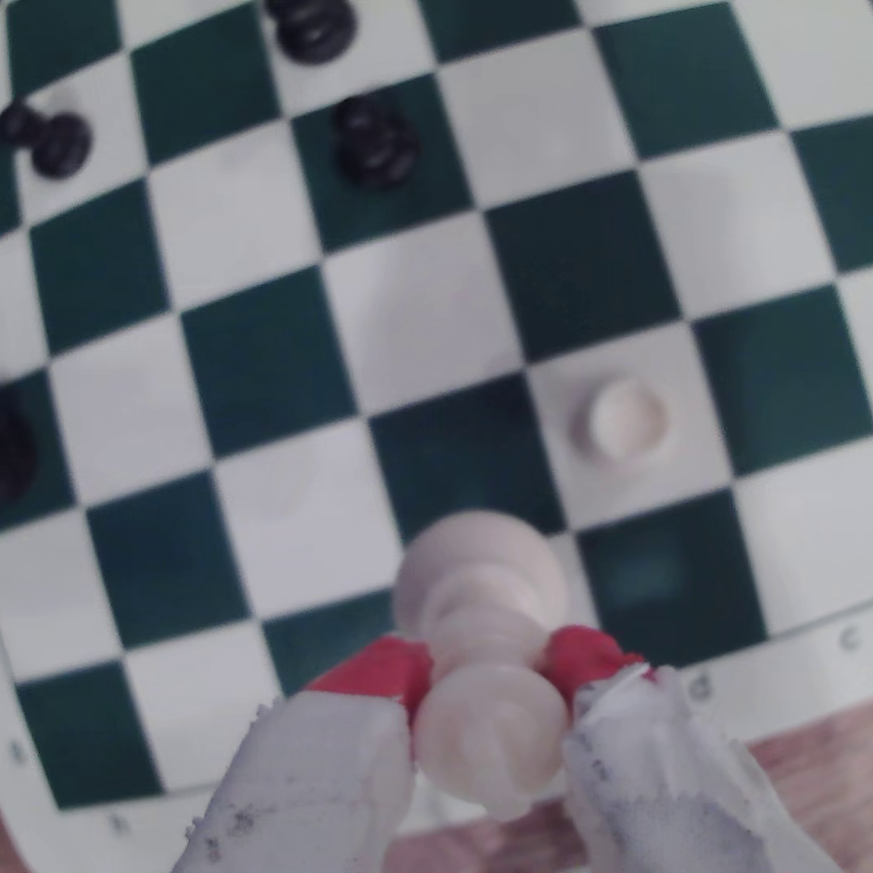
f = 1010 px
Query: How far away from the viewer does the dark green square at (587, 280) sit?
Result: Along the camera's viewing axis, the dark green square at (587, 280) is 20.9 centimetres out.
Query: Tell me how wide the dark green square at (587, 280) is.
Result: The estimated width of the dark green square at (587, 280) is 3.4 centimetres.
